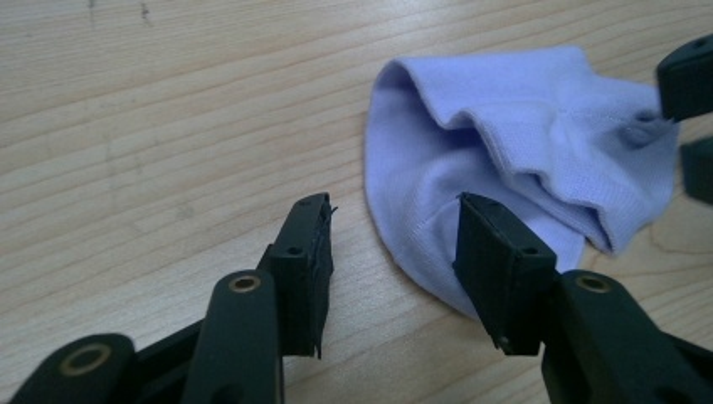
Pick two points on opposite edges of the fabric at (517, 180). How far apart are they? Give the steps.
Physical size ≈ 11.3 cm
Edges: (365, 191), (672, 170)
Size in the image = √((672 - 365)² + (191 - 170)²) = 308 px
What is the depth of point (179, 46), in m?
0.150
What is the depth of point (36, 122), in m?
0.130
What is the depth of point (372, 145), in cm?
13.0
